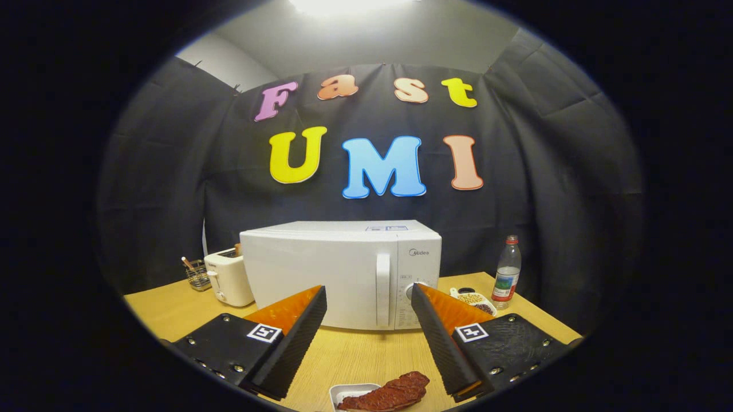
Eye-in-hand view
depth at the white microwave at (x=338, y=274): 295 mm
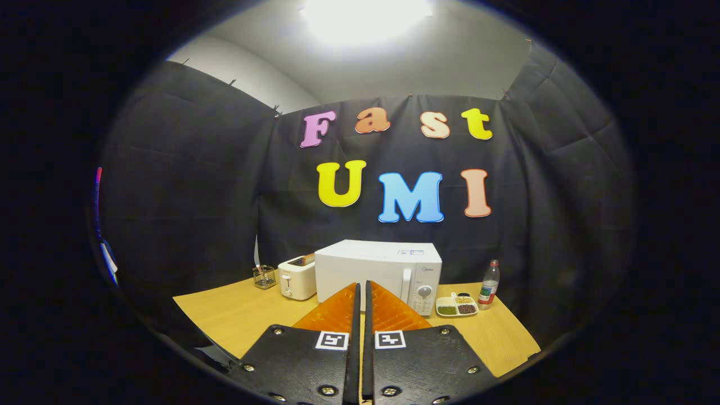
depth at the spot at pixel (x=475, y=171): 873 mm
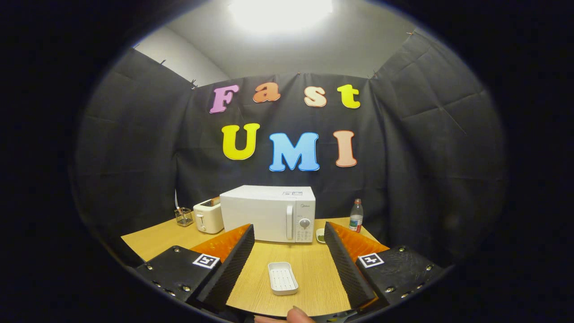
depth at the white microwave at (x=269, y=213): 535 mm
